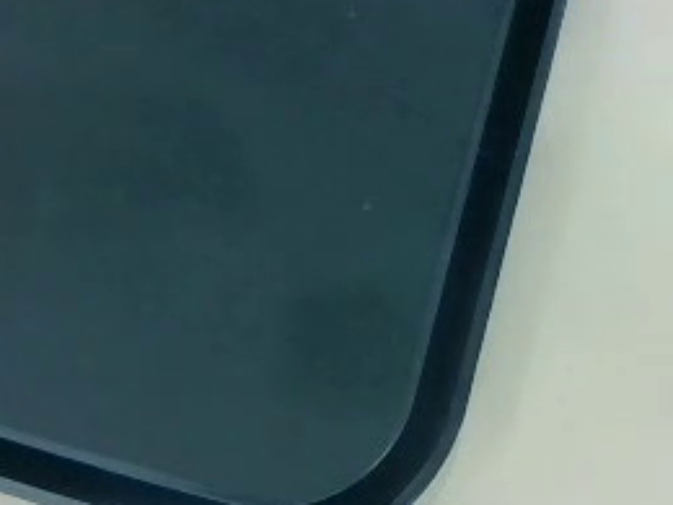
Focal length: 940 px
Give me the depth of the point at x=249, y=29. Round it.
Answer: About 0.30 m
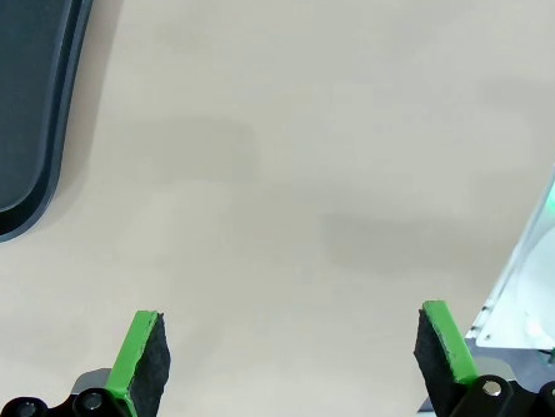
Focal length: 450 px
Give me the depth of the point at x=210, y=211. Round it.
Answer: About 0.26 m
